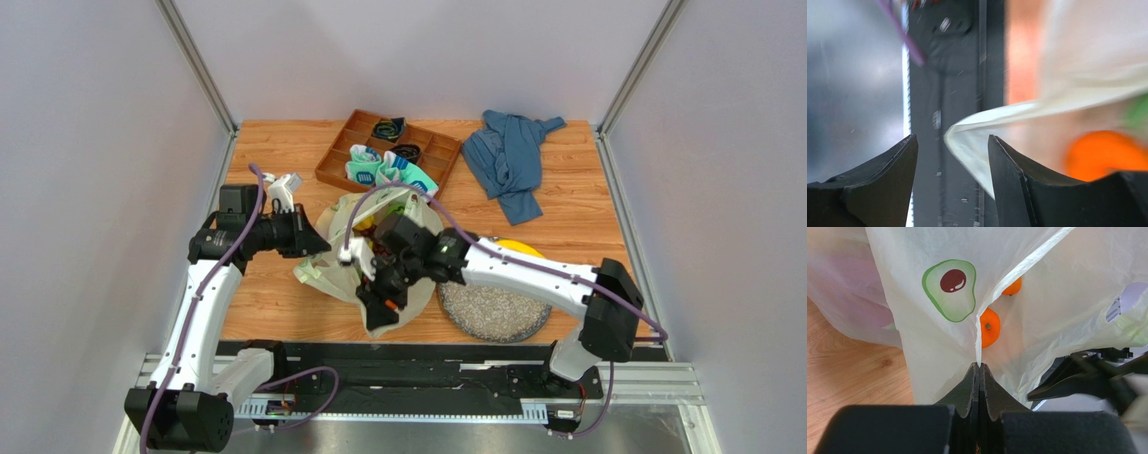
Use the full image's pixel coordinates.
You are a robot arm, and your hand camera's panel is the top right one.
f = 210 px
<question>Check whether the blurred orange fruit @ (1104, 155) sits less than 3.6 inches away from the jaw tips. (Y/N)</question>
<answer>N.</answer>
